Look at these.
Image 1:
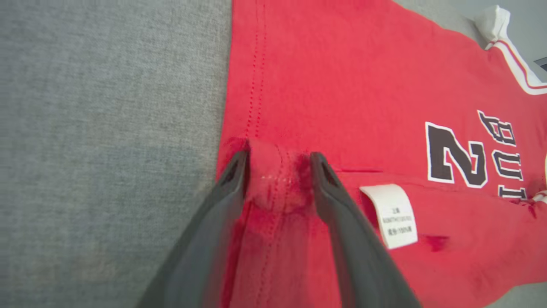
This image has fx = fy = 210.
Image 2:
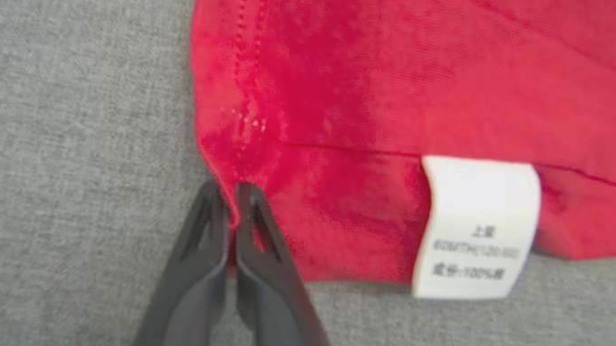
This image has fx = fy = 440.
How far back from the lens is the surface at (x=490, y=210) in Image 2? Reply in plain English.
From the lens, the surface at (x=490, y=210) in Image 2 is about 0.095 meters away.
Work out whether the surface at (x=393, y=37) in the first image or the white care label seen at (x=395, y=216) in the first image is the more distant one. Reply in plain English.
Comparing the surface at (x=393, y=37) in the first image with the white care label seen at (x=395, y=216) in the first image, the object at greater depth is the surface at (x=393, y=37) in the first image.
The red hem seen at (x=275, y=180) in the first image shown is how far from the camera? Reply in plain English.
The red hem seen at (x=275, y=180) in the first image shown appears at a camera distance of 0.091 meters.
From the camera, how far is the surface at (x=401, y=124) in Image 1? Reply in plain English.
The surface at (x=401, y=124) in Image 1 is at a depth of 0.138 meters.
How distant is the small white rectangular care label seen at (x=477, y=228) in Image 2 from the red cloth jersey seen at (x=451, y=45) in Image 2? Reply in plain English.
Measured point to point, the red cloth jersey seen at (x=451, y=45) in Image 2 and the small white rectangular care label seen at (x=477, y=228) in Image 2 are 0.043 meters apart.
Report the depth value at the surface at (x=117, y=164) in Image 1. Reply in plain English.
From the lens, the surface at (x=117, y=164) in Image 1 is about 0.083 meters away.
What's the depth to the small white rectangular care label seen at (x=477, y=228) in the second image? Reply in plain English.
From the lens, the small white rectangular care label seen at (x=477, y=228) in the second image is about 0.095 meters away.
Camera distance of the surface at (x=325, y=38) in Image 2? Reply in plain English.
The range from the camera to the surface at (x=325, y=38) in Image 2 is 0.105 meters.
